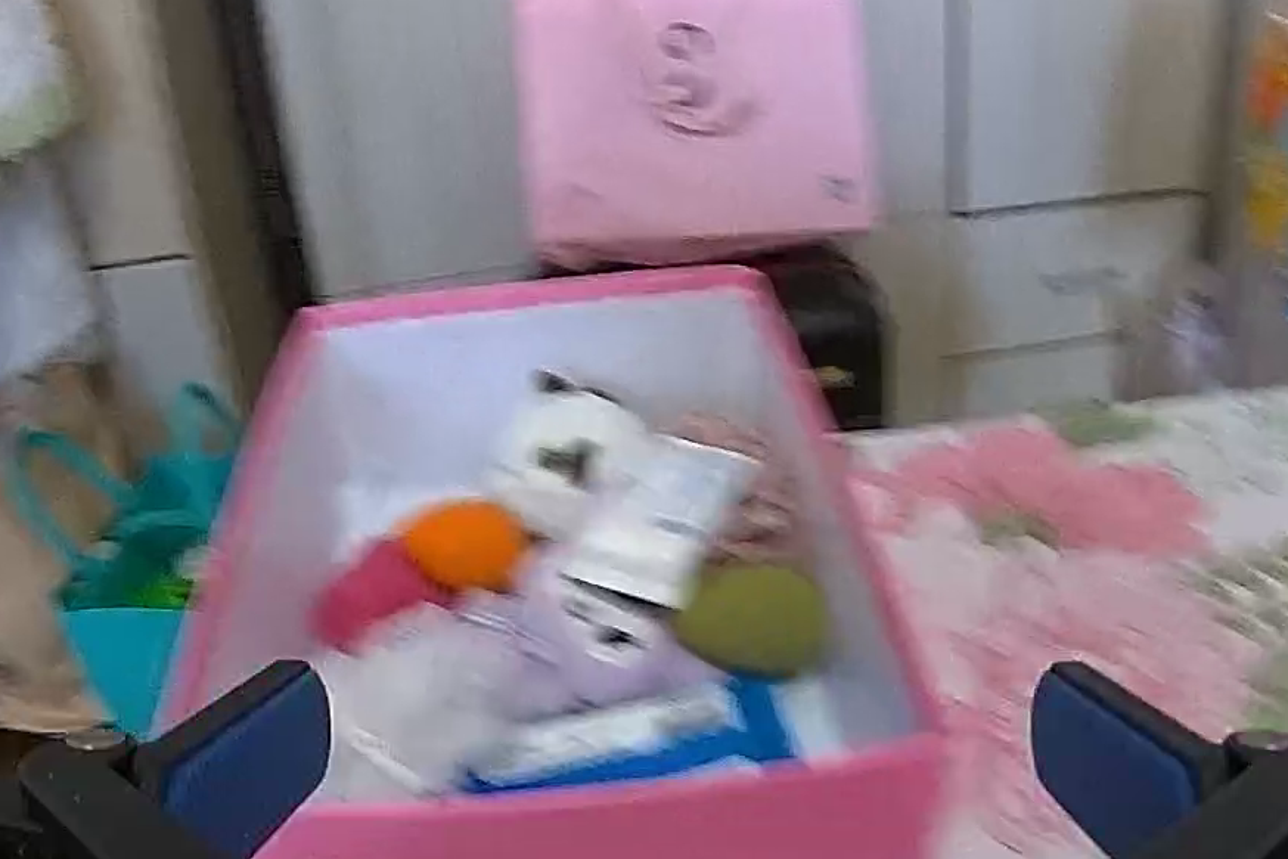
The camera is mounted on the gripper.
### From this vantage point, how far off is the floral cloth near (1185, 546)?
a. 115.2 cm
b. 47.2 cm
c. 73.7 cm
b

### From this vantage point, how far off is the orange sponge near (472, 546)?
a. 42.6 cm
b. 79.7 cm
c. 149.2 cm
a

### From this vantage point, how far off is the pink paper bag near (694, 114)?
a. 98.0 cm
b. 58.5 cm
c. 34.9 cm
a

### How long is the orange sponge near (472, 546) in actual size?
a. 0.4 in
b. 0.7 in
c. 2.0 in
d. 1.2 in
c

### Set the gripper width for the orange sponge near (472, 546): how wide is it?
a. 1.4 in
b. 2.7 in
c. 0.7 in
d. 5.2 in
a

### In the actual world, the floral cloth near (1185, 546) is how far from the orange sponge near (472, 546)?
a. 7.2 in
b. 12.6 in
b

